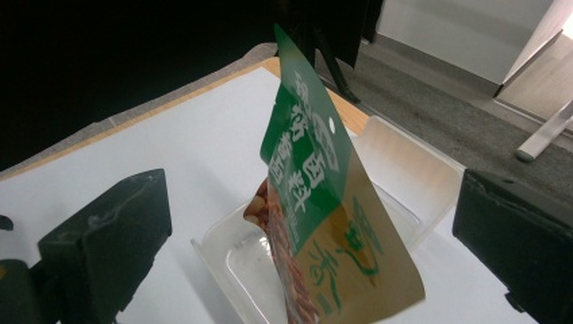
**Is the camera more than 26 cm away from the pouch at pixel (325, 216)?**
No.

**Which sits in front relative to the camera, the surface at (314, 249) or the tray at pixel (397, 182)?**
The surface at (314, 249).

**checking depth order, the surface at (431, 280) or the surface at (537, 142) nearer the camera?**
The surface at (431, 280).

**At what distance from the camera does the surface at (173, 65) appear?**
About 126.5 cm.

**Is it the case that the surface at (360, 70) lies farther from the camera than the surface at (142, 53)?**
Yes.

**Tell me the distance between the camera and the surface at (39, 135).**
About 108.5 cm.

